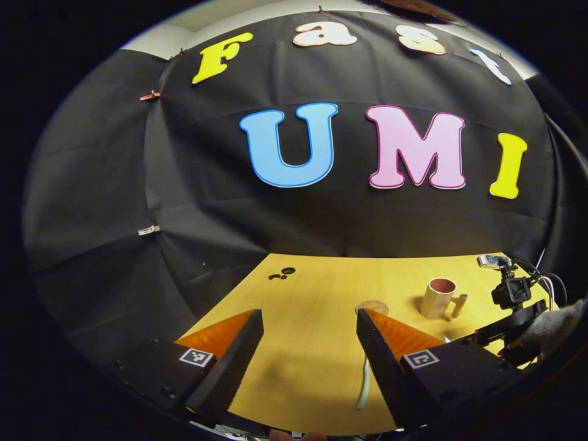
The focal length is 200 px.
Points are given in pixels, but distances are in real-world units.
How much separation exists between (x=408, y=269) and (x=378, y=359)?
0.69 metres

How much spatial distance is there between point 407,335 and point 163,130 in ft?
3.45

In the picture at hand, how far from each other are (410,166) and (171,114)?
102.0cm

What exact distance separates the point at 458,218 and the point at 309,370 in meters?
0.74

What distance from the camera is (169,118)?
654 mm

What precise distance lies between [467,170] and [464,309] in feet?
1.73

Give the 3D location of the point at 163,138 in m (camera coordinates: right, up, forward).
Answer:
(-0.606, 0.424, 0.672)

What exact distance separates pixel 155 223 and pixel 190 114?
532 mm

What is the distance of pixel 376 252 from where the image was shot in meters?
0.72

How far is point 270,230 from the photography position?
30.76 inches

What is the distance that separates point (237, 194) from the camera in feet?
2.38

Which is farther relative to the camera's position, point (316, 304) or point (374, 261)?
point (374, 261)

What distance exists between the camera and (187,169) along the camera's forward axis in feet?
2.35

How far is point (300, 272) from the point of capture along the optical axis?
696 millimetres

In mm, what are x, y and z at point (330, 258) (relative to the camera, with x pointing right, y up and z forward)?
(149, -180, 783)

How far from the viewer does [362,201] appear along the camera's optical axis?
0.63m

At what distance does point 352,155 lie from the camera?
0.57m

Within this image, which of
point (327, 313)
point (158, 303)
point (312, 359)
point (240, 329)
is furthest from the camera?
point (158, 303)

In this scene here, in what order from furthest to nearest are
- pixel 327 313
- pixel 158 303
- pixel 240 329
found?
1. pixel 158 303
2. pixel 327 313
3. pixel 240 329

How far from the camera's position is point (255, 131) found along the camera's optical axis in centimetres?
61.0

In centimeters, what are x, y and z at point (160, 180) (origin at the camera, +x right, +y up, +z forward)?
(-57.3, 19.5, 67.8)

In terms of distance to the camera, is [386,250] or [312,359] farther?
[386,250]

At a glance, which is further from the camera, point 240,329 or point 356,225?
point 356,225
